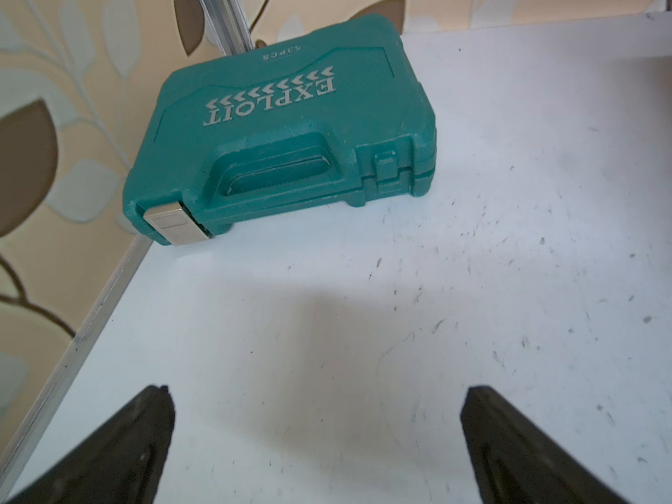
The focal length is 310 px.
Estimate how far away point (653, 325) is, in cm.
16.8
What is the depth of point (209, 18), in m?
0.42
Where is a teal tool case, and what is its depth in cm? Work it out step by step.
Pixel: (284, 142)
Edges: (136, 159), (427, 98)
Apparent span = sqrt((427 - 136)**2 + (159 - 98)**2) = 297 px
Physical span ~ 23.3 cm
Depth = focal length * physical span / apparent span = 310 * 23.3 / 297 = 24.3 cm
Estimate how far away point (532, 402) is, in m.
0.16
